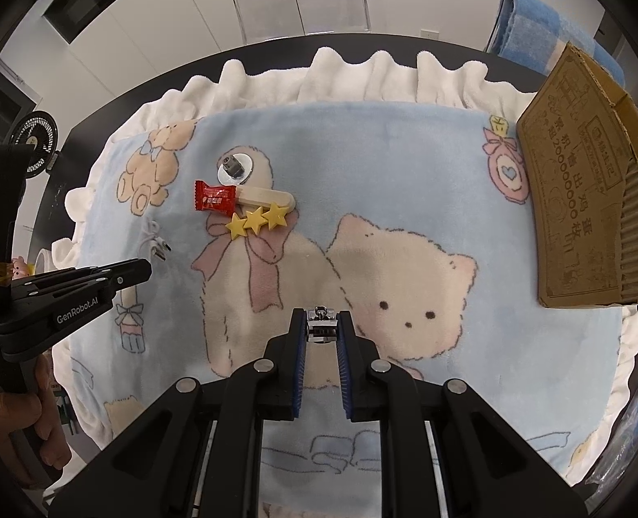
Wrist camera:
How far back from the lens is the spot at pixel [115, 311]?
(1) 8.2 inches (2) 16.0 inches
(1) 8.2 inches
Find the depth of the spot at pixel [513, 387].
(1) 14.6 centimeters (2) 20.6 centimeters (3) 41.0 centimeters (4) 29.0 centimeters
(1) 14.6 centimeters
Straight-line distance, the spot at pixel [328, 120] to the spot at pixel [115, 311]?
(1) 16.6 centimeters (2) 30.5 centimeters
(2) 30.5 centimeters
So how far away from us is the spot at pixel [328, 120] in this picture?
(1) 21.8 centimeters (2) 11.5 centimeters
(1) 21.8 centimeters
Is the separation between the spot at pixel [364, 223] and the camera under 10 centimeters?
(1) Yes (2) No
(2) No
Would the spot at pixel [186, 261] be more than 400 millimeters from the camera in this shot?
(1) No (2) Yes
(1) No
